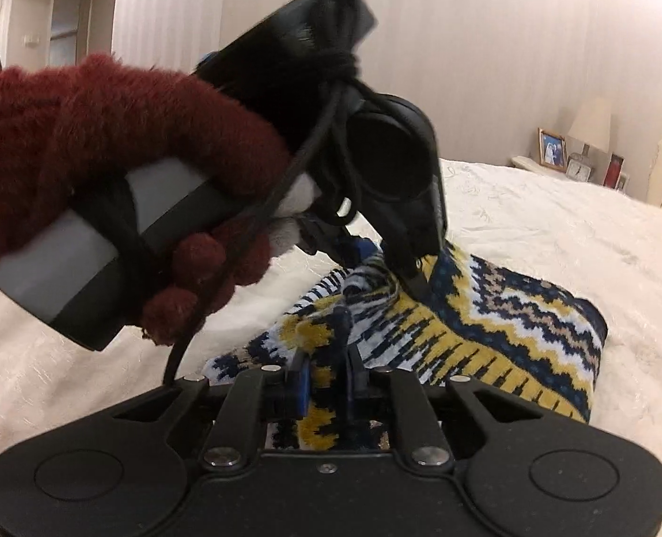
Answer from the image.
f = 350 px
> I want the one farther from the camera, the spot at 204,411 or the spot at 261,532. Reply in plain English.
The spot at 204,411 is further.
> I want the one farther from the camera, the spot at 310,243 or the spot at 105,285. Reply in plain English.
The spot at 310,243 is further.
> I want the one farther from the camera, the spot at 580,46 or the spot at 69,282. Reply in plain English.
The spot at 580,46 is further.
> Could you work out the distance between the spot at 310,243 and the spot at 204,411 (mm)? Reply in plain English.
Looks like 147 mm.
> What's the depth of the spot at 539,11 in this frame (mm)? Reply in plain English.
943 mm, roughly.
